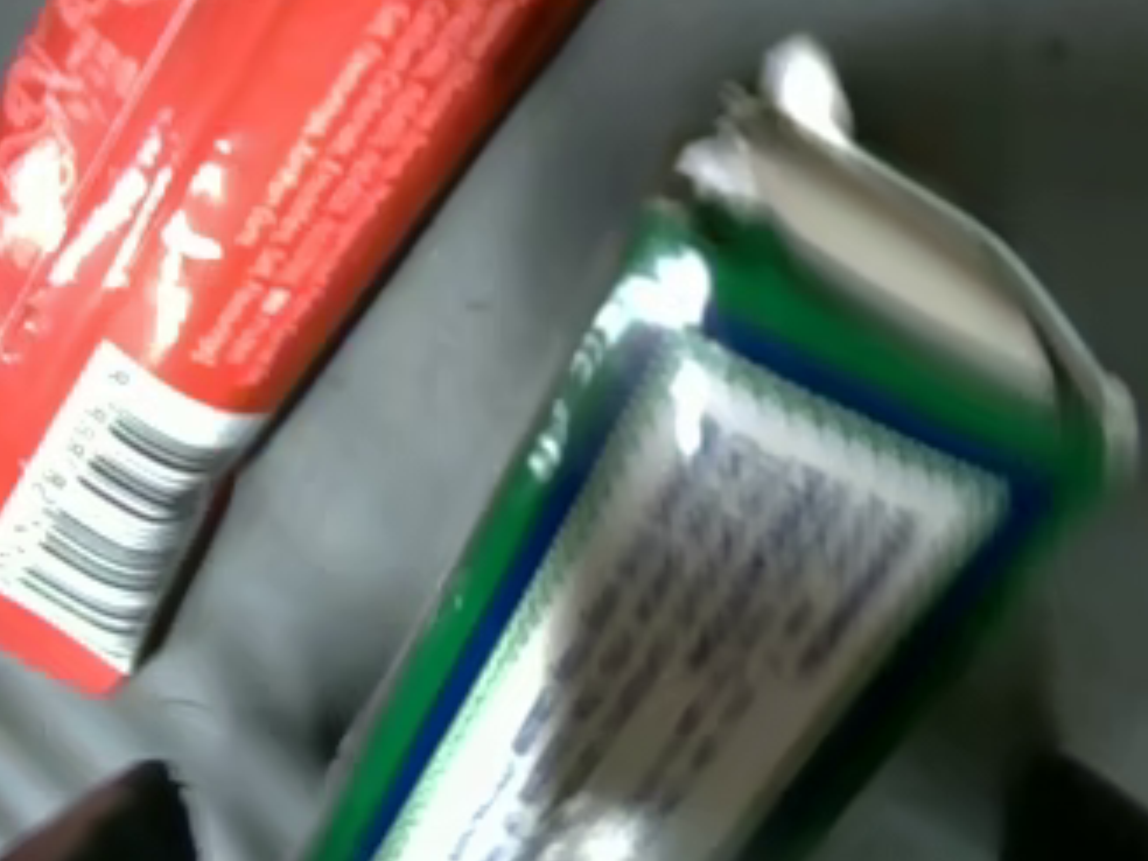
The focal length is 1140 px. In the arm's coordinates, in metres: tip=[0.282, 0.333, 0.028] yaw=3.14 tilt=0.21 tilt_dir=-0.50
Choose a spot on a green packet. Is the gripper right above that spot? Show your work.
Green packet: at (834, 432)
Going straight down, the gripper lands at: (597, 817)
Offset right in the image ≈ 0.016 m
Offset up in the image ≈ 0.043 m
Image right, in the arm's axes = (cos(yaw), sin(yaw)) = (cos(3.14), sin(3.14)) = (-1.000, 0.002)
Image up, in the arm's axes = (-sin(yaw), cos(yaw)) = (-0.002, -1.000)
Move = offset right * image right + offset up * image up = 0.016 * (-1.000, 0.002) + 0.043 * (-0.002, -1.000) = (-0.016, -0.043) m
New position = tip + move = (0.282, 0.333) + (-0.016, -0.043) = (0.266, 0.290) m
Length of the move = sqrt((-0.016)^2 + (-0.043)^2) = 0.046 m
Lined up (within 0.02 m)? 0.046 >= 0.02, so no
